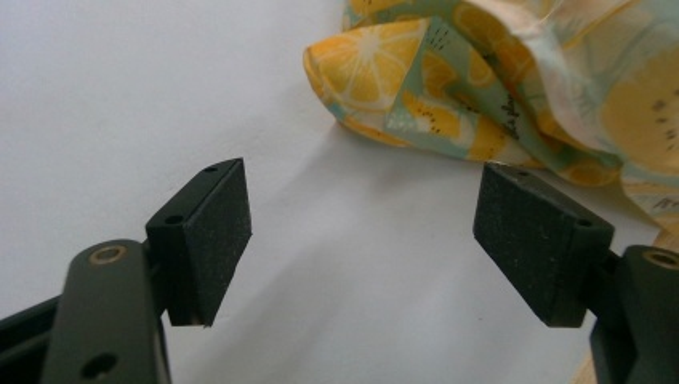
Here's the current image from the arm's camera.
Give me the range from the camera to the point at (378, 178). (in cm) about 16.3 cm
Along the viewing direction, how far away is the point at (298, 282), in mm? about 139 mm
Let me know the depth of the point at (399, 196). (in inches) about 6.3 in
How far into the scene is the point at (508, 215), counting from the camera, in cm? about 9.0 cm
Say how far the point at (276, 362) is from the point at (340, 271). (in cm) about 4.1 cm
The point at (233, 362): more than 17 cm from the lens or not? no
